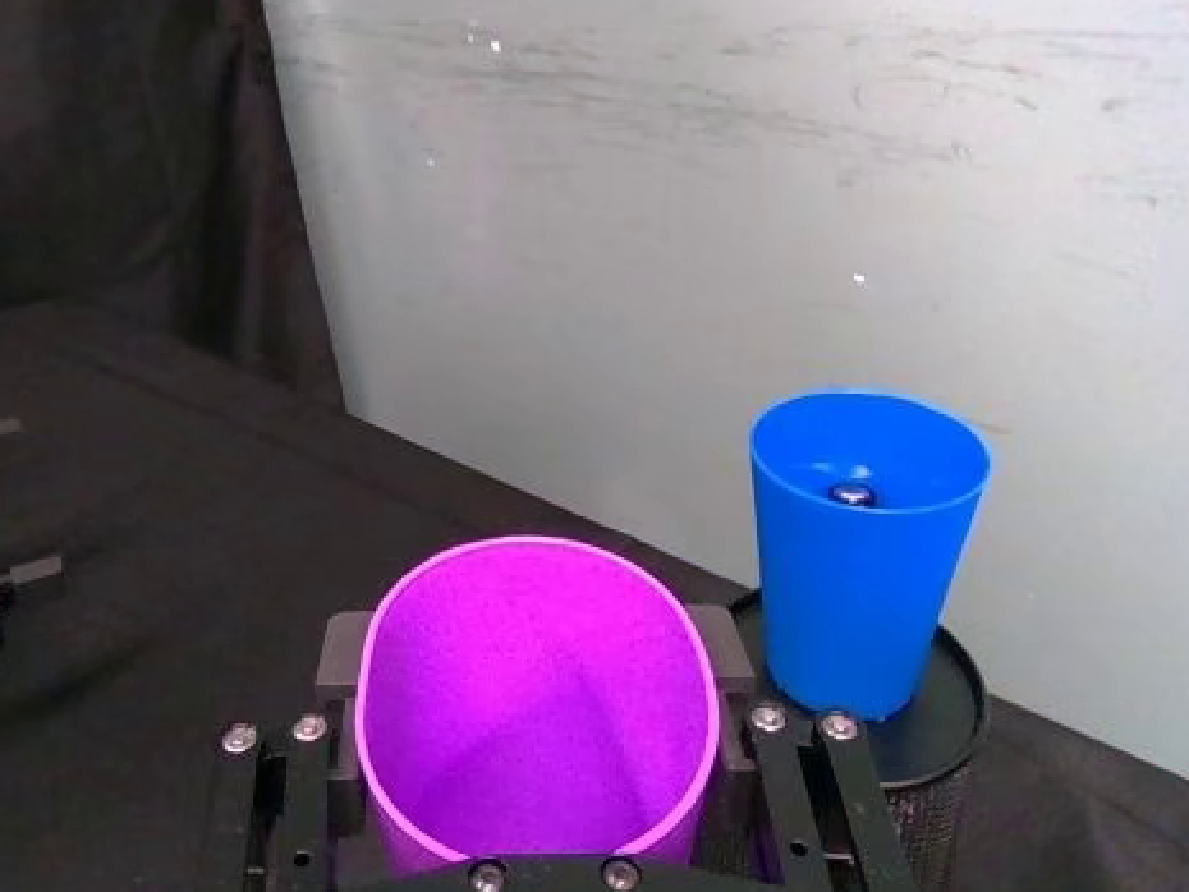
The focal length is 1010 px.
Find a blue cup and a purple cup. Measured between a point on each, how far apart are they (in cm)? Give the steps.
Blue cup: at (873, 479), depth ≈ 30.6 cm
Purple cup: at (538, 683), depth ≈ 16.8 cm
Difference in the image plane ≈ 11.4 cm
Depth difference = 30.6 − 16.8 = 13.8 cm
Distance = √(difference in the image plane² + depth difference²) = √(11.4² + 13.8²) = 17.9 cm
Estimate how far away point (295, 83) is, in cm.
102.5
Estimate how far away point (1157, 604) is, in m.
0.650
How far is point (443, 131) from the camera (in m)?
0.912
